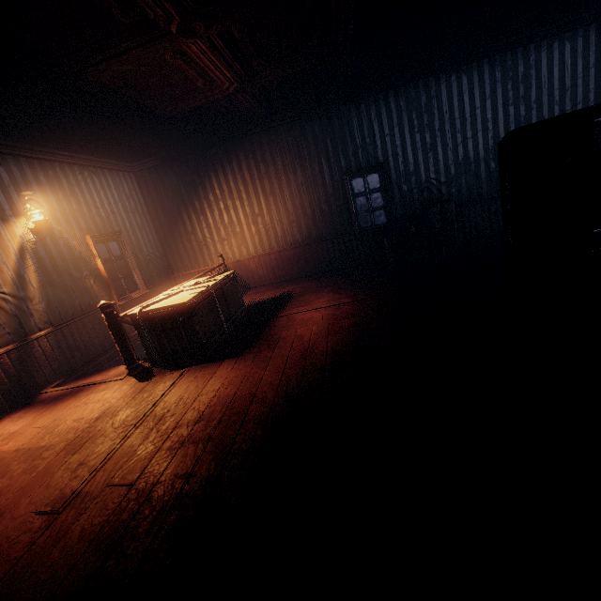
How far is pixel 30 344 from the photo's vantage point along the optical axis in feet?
15.6

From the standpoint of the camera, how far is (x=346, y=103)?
6988 millimetres

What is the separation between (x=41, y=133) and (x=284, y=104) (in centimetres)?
452

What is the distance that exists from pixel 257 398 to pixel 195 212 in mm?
6648

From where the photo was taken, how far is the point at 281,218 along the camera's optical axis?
7992 mm

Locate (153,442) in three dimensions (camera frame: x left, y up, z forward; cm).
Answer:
(137, -132, 279)

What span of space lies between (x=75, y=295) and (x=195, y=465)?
16.4 feet

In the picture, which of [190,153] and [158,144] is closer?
[158,144]

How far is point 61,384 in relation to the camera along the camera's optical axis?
16.5 ft

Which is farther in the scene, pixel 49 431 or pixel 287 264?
pixel 287 264

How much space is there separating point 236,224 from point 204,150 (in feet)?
6.49

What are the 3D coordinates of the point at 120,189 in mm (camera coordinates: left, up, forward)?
(4488, 2777, 7500)

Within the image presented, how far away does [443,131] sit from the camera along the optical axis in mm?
6941

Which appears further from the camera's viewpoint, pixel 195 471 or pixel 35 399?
pixel 35 399

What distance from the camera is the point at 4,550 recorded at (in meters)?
2.05

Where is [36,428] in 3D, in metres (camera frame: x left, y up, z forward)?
(3.21, -1.56, 3.65)

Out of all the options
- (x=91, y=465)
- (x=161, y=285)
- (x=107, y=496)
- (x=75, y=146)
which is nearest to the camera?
(x=107, y=496)

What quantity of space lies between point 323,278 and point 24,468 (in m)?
5.92

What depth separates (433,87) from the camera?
22.0ft

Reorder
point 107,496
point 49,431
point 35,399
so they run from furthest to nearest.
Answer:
point 35,399, point 49,431, point 107,496

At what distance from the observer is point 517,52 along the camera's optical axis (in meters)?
6.34

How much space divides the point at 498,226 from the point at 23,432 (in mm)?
9649

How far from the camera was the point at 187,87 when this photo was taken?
479 cm
